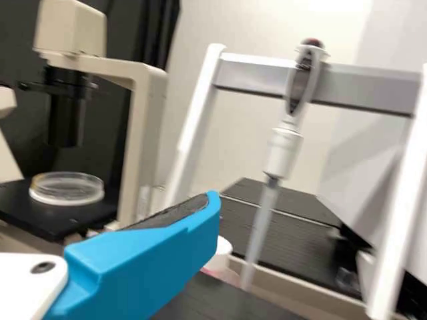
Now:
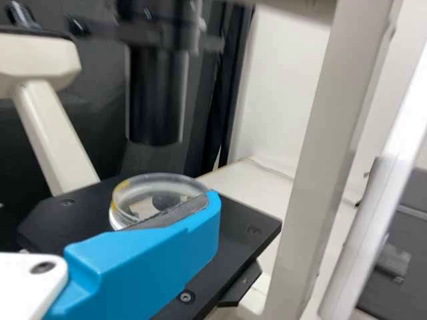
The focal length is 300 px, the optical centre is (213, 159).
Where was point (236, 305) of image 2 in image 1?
[103, 231]
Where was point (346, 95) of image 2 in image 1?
[140, 118]
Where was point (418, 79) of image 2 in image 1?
[190, 116]
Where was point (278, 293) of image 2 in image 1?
[122, 217]
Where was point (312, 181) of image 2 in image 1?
[132, 156]
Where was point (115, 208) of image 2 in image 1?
[34, 186]
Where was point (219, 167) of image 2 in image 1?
hidden
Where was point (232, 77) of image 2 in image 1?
hidden
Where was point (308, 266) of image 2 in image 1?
[134, 199]
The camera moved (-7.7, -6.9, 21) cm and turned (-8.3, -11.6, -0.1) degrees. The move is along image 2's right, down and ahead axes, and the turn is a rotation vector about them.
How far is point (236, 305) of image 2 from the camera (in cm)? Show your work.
Match in image 1: (103, 231)
Lens distortion: small
Without the rotation = (103, 231) rotated by (8.3, 11.6, 0.1) degrees = (170, 184)
Disparity in y = 184 - 305 = -121 px
Pixels from centre = 184 - 159 = 25 px
Depth = (focal length * move down - pixels from centre * move ahead) / disparity = (300 * (-6.9) - 25 * 21) / (-121) = (-2070 - 525) / (-121) = -2595 / (-121) = 21.4 cm
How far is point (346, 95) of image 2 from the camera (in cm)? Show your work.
Match in image 1: (140, 118)
Lens distortion: small
Without the rotation = (140, 118) rotated by (8.3, 11.6, 0.1) degrees = (201, 74)
Disparity in x = 201 - 346 = -145 px
Pixels from centre = 201 - 213 = -12 px
Depth = (focal length * move right - pixels from centre * move ahead) / disparity = (300 * (-7.7) - (-12) * 21) / (-145) = (-2310 - (-252)) / (-145) = -2058 / (-145) = 14.2 cm
